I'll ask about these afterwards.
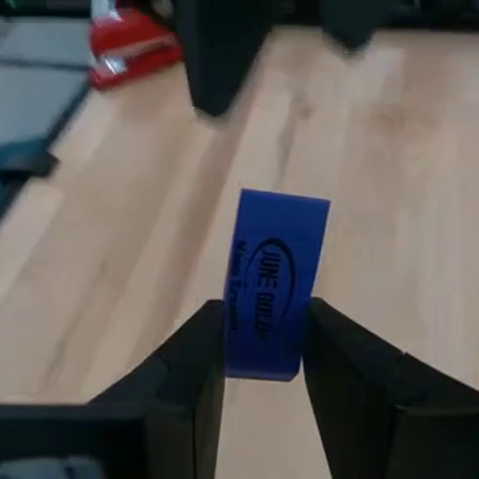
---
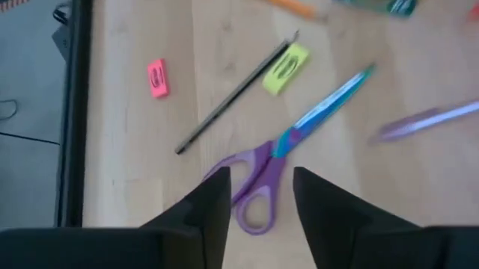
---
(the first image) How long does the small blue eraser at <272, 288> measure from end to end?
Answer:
close to 1.8 inches
